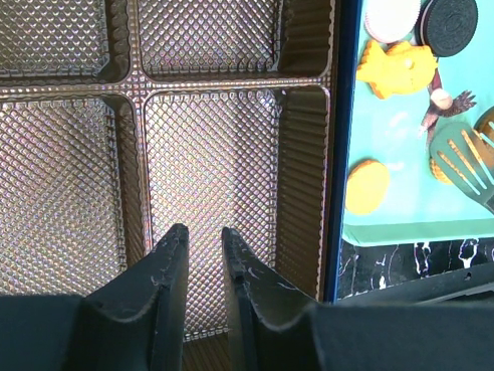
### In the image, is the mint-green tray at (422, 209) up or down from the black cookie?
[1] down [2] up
[1] down

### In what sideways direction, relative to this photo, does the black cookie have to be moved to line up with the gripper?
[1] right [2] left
[2] left

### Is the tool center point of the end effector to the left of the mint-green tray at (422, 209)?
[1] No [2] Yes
[2] Yes

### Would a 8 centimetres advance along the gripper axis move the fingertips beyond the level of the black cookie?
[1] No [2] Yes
[1] No

